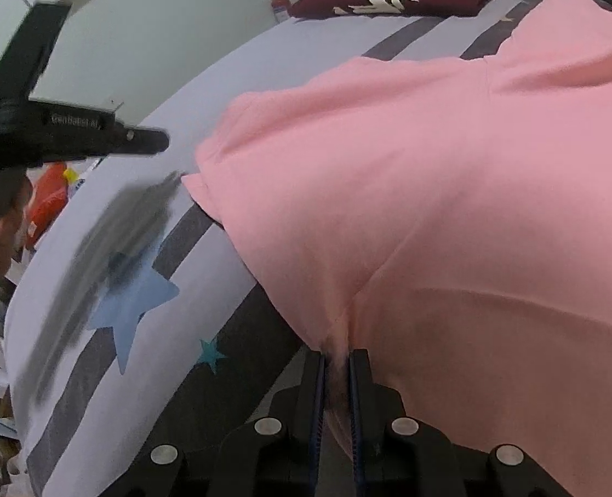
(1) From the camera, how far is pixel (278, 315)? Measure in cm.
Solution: 15.8 cm from the camera.
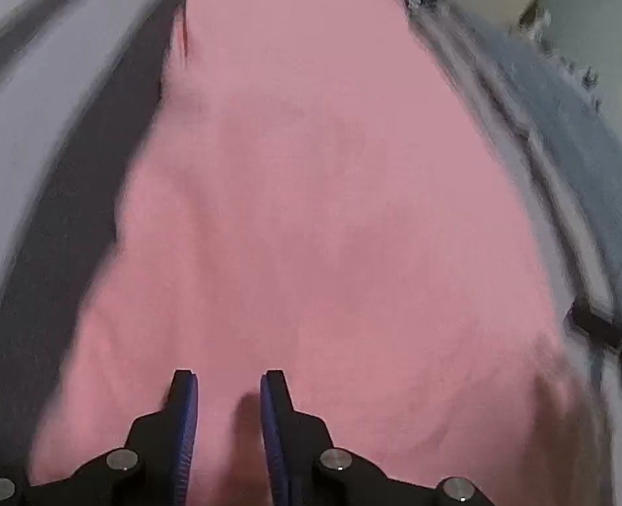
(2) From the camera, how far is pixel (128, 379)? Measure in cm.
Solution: 11.9 cm from the camera.
